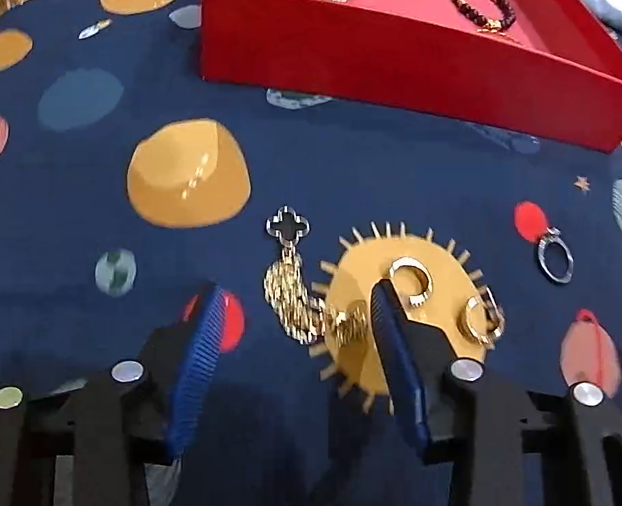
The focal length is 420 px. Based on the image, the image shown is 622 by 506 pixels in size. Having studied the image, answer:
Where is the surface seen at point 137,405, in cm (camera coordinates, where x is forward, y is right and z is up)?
(7.3, -3.3, -3.1)

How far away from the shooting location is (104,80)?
166 millimetres

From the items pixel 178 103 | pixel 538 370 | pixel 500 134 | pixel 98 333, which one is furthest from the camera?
pixel 500 134

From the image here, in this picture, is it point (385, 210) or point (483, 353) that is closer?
point (483, 353)

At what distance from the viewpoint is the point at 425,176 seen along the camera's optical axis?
16.9 cm

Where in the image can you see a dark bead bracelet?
[484, 7]

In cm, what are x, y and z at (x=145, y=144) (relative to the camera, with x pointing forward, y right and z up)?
(15.2, -6.5, 4.1)

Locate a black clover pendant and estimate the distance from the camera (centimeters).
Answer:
(288,227), 14.7 centimeters

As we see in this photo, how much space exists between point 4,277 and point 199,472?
89mm

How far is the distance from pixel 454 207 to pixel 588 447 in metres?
0.121

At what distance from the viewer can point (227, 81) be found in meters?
0.174

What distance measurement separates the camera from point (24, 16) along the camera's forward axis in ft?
0.606

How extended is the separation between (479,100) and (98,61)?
0.187 m

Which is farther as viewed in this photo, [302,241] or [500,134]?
[500,134]

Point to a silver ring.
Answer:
(556, 260)

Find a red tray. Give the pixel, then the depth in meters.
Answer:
[364, 59], 0.161 meters

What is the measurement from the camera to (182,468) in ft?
0.339

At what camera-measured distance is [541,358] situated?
13.8 centimetres

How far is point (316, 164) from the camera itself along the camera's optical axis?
0.530 feet

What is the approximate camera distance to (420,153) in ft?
0.571

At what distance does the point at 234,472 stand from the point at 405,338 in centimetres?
6.1
